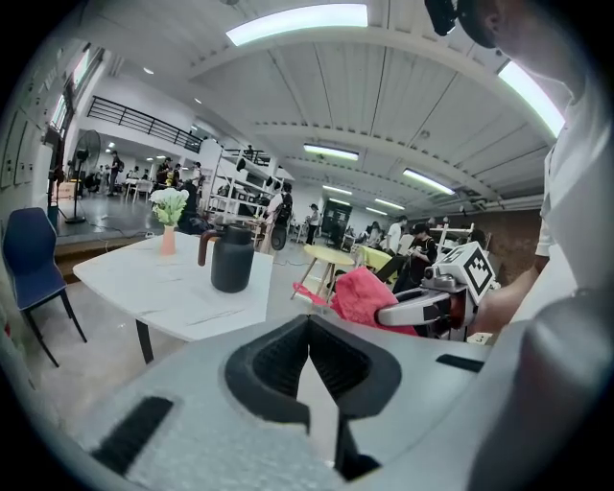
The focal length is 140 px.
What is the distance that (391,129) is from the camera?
6.059ft

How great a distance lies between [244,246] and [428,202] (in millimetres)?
5744

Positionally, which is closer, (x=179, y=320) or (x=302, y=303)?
(x=179, y=320)

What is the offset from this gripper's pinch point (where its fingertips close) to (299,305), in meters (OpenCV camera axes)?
(-0.096, 0.728, 1.637)

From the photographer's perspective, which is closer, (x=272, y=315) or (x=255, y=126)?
(x=272, y=315)

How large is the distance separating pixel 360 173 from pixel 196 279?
4832mm

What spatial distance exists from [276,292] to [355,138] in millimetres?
3087

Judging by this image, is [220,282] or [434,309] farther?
[220,282]

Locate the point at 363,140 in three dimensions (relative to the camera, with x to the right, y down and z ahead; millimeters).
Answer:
(1096, -2017, 2360)

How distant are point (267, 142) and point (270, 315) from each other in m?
4.220

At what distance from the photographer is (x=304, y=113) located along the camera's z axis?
2.124 m

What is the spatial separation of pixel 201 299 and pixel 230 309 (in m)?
0.094

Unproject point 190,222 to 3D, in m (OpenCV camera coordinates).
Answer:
(-1.878, -0.339, 1.960)

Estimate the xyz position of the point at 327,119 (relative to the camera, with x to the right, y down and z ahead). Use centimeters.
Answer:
(38.2, -228.3, 215.0)

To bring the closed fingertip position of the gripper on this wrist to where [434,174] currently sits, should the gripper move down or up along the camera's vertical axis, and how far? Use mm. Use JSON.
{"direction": "up", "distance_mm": 1641}

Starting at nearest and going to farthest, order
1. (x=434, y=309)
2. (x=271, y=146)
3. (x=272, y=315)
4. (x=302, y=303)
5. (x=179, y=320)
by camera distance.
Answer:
(x=434, y=309) → (x=179, y=320) → (x=272, y=315) → (x=302, y=303) → (x=271, y=146)

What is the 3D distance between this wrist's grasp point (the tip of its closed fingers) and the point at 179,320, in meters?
0.370

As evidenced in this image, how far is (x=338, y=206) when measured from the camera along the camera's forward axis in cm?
518.2

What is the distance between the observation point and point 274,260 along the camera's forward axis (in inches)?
118.42

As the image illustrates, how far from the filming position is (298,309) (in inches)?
65.60

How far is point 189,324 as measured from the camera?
260mm

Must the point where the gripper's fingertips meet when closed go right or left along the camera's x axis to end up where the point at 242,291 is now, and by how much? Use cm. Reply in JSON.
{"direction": "left", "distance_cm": 23.5}

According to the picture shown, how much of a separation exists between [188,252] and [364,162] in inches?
164.18

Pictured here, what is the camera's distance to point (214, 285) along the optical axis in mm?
424

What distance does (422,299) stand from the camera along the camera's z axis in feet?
0.522

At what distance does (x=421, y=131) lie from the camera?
1557mm

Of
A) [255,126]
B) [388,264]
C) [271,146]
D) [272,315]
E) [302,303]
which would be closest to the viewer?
[388,264]
